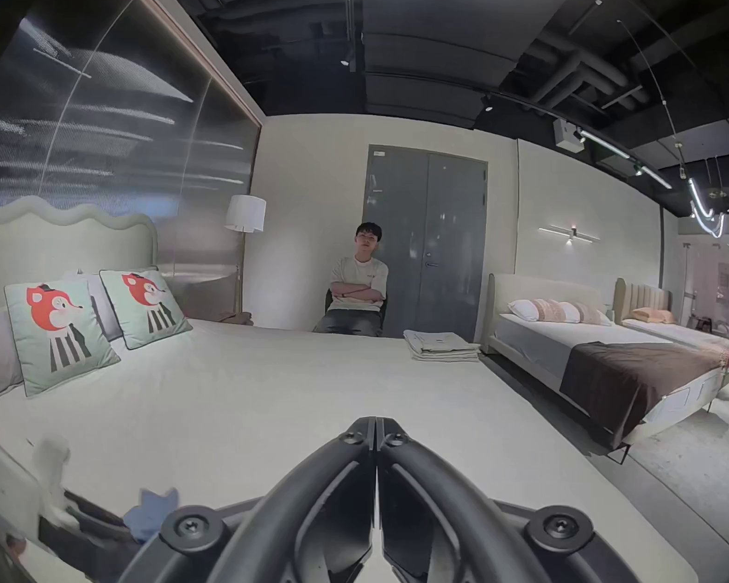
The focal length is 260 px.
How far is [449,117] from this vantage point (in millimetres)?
2590

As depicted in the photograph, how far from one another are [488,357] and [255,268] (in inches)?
112.51

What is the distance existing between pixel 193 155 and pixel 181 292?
3.728ft

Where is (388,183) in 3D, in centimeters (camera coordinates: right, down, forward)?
(26.0, -121.9, 281.2)

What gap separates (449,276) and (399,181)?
122.6cm

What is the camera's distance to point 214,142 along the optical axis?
1.97 metres

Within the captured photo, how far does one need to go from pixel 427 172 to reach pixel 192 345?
2.83m

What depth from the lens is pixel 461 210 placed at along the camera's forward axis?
2.83 m

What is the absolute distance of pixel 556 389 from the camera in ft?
4.68

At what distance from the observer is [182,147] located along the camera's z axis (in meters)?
1.56

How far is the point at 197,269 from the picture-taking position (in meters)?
2.05

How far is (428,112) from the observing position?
2.56 m

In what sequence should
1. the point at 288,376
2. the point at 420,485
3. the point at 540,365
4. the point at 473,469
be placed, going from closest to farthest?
the point at 420,485, the point at 473,469, the point at 288,376, the point at 540,365

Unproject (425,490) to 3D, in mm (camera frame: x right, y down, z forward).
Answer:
(17, 58, 61)

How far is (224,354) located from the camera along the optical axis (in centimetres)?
91.3

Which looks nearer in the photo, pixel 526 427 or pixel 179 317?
pixel 526 427

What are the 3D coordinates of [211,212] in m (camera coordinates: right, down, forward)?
(-1.450, -0.753, 2.171)

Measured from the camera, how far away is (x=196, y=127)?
1.65m

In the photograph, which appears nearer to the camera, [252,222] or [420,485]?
[420,485]

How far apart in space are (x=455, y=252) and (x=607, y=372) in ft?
6.89

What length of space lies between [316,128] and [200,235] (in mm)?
1840

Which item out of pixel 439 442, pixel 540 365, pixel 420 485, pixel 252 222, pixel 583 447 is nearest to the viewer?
pixel 420 485

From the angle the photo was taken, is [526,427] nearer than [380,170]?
Yes
